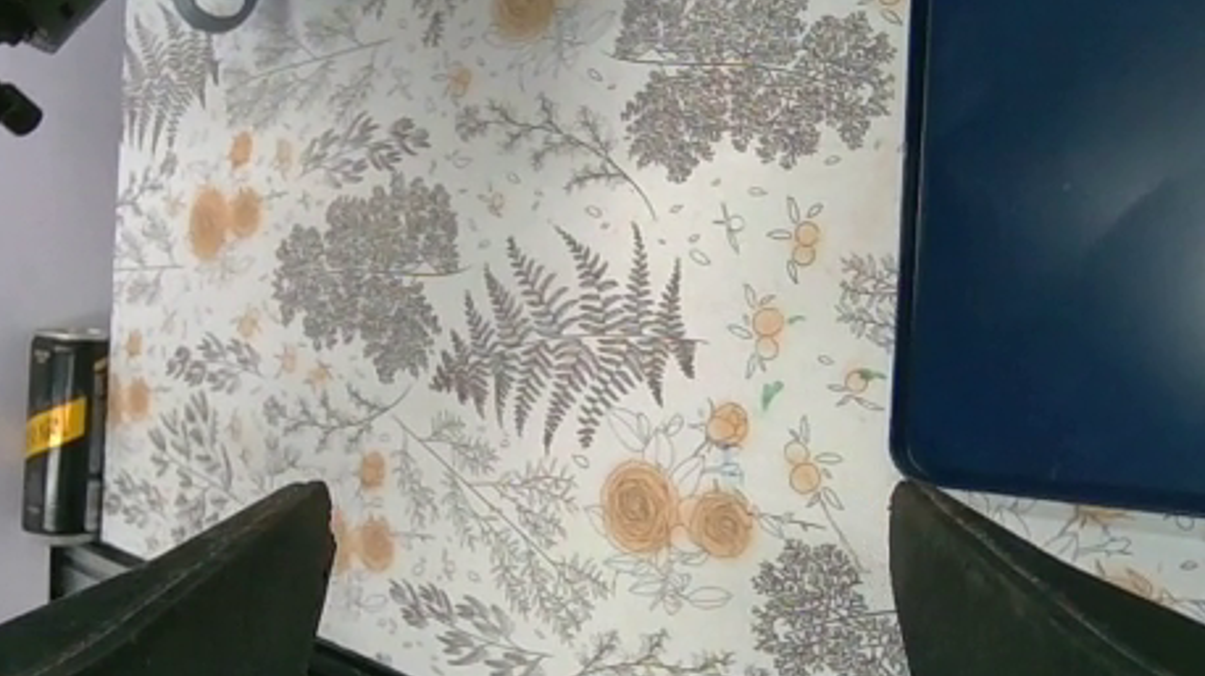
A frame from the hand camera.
| the can at (69, 356) grip opening | 0.05 m. |
| true length of the can at (69, 356) | 0.15 m. |
